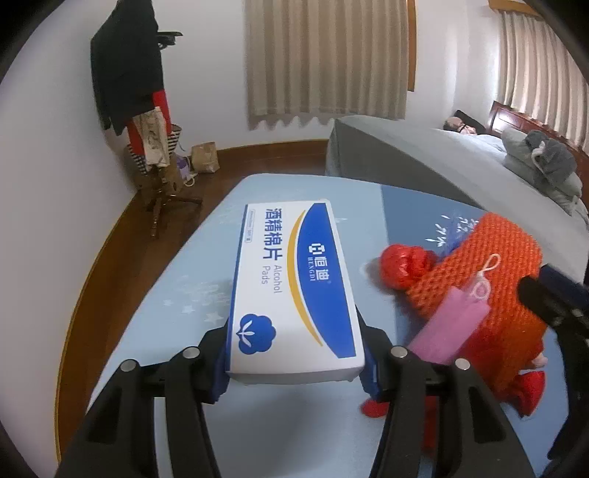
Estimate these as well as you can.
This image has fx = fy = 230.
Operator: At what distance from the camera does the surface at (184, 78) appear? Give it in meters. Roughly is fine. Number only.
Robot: 1.26
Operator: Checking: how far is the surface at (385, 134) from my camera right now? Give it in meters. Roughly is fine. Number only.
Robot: 1.02
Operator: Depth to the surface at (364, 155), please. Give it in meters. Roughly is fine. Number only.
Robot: 1.18
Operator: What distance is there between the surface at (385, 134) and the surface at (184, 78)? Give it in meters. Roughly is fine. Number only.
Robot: 1.60
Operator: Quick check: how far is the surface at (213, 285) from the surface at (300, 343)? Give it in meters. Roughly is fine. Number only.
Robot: 0.18
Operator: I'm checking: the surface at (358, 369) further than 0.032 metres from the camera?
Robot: yes
